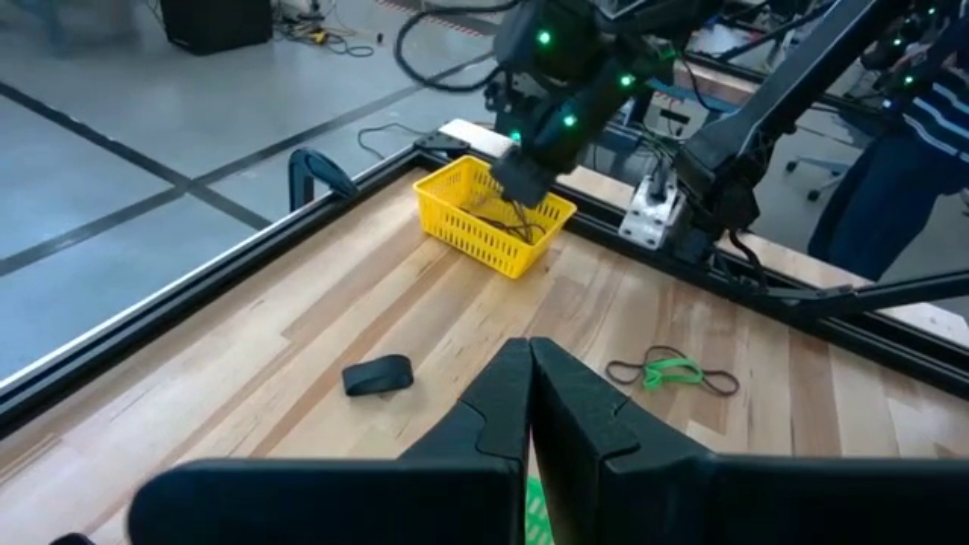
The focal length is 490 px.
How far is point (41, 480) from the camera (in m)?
0.295
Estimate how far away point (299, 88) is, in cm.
292.7
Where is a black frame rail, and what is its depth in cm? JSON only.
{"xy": [869, 333], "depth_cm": 53.8}
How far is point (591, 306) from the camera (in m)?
0.516
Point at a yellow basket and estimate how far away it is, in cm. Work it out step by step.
Pixel: (462, 227)
Opposite edges: (420, 180), (549, 244)
Size in pixels = √((549 - 420)² + (244 - 180)²) = 144 px
Actual size ≈ 15.9 cm
Distance = focal length × actual size / size in pixels = 490 × 15.9 / 144 = 54.1 cm
